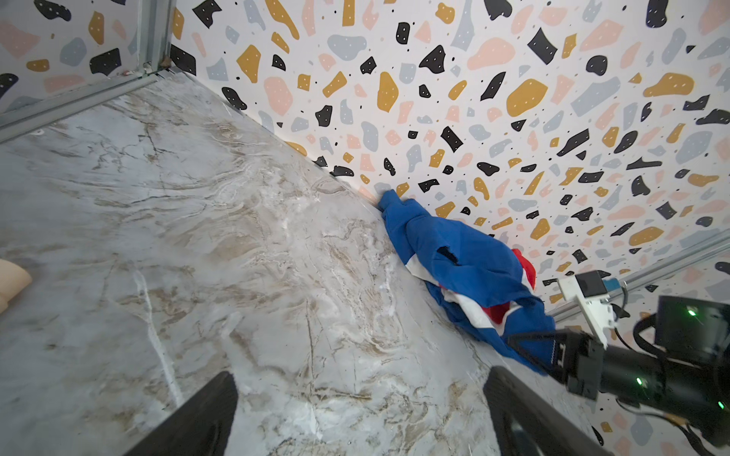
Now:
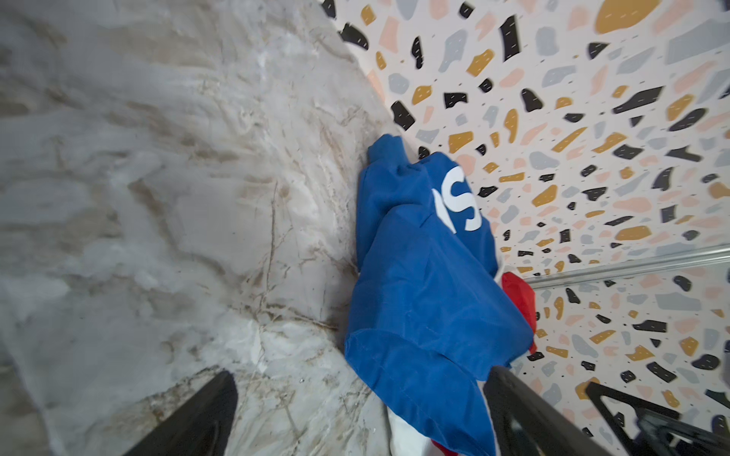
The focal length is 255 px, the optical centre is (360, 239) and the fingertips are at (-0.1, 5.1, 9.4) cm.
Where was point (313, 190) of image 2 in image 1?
[332, 296]
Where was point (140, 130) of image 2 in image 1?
[230, 301]
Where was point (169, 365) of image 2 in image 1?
[264, 440]
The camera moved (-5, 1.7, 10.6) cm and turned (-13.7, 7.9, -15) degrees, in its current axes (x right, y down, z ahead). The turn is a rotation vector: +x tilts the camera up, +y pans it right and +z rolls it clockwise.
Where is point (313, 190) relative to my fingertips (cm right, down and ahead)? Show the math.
In image 1: (332, 296)
Lens distortion: small, but non-square pixels can throw off triangulation
Estimated depth ~ 25.9 cm
Right of the camera ~ -4.8 cm
Down from the camera ~ -4.6 cm
From the fingertips = (right, down, depth) - fingertips = (-4.8, -4.6, 25.9) - (-0.1, 5.1, 9.4) = (-4.7, -9.7, 16.5) cm
If I closed now, would that point be between the fingertips? no
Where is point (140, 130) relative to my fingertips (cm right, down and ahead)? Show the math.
In image 1: (230, 301)
Lens distortion: small, but non-square pixels can throw off triangulation
Estimated depth ~ 15.5 cm
Right of the camera ~ -13.4 cm
Down from the camera ~ -6.3 cm
From the fingertips = (right, down, depth) - fingertips = (-13.4, -6.3, 15.5) - (-0.1, 5.1, 9.4) = (-13.3, -11.4, 6.1) cm
If I closed now, would that point be between the fingertips? no
